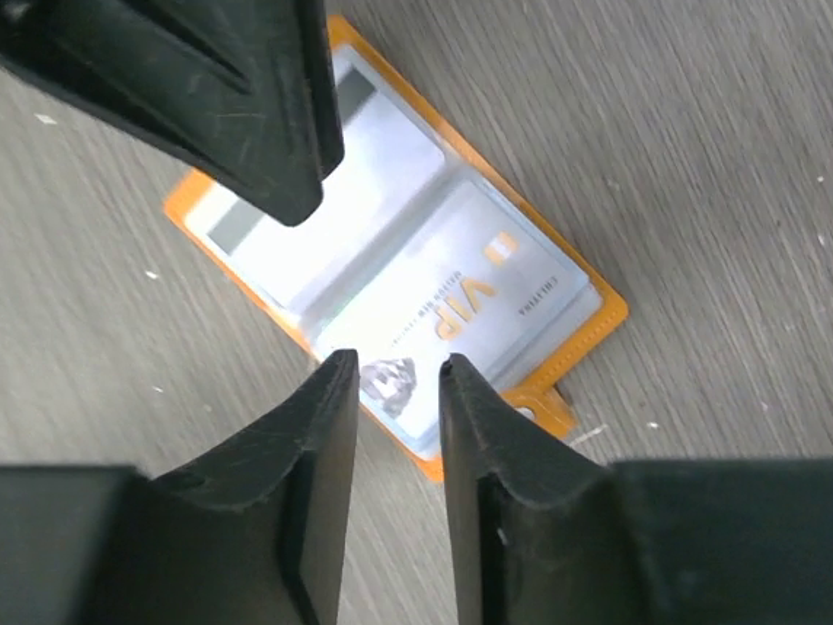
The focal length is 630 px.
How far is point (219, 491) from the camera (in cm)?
7.0
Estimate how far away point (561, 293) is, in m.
0.23
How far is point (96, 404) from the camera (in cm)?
27.5
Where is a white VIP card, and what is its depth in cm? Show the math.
Pixel: (476, 283)
Opposite edges: (389, 259), (505, 367)
Apparent size = sqrt((505 - 389)^2 + (367 - 259)^2) = 158 px
Actual size ≈ 5.9 cm
Depth = focal length * actual size / apparent size = 630 * 5.9 / 158 = 23.5 cm
